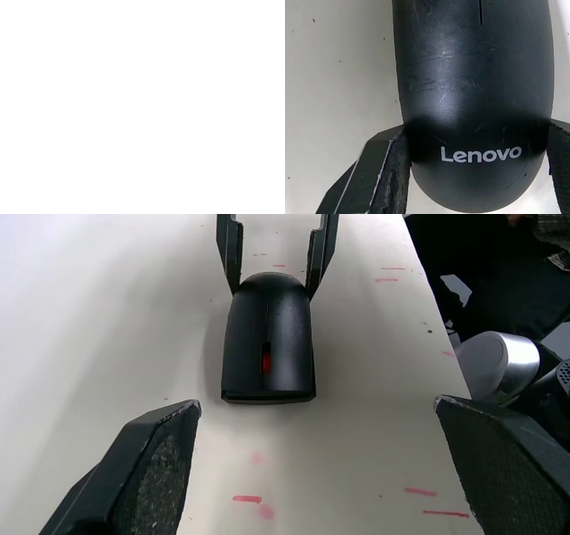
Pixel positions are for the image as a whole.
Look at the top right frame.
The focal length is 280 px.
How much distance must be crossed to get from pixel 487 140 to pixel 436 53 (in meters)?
0.030

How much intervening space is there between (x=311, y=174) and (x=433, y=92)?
77 millimetres

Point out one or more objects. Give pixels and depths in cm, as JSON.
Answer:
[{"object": "mouse cover", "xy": [473, 52], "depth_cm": 8.1}]

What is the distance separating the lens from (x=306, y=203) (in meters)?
0.128

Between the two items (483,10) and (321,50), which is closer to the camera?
(483,10)

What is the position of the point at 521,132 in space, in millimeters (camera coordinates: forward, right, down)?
(82, 29, 8)

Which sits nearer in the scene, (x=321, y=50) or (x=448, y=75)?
(x=448, y=75)

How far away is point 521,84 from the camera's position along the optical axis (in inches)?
3.25

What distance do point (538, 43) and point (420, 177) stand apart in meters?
0.059

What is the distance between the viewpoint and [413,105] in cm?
8.9

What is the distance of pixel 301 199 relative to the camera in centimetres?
12.8

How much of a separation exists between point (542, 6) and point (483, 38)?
0.092 ft

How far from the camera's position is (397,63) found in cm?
9.6

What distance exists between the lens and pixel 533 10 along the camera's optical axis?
3.46 inches

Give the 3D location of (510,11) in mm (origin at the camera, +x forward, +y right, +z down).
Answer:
(83, 26, -29)

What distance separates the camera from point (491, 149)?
0.264 ft

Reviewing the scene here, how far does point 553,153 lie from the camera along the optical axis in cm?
8.7

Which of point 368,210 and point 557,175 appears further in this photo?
point 557,175
